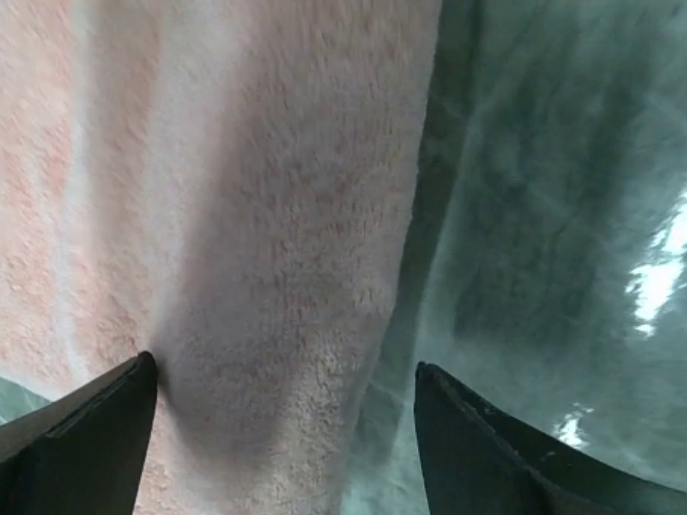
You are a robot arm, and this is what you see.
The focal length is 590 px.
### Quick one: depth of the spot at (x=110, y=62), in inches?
6.0

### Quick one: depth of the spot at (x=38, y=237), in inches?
7.6

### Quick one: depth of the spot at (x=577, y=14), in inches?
5.3

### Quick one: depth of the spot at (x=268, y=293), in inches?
5.2

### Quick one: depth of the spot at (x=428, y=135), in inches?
6.0

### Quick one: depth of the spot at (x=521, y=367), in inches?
6.4

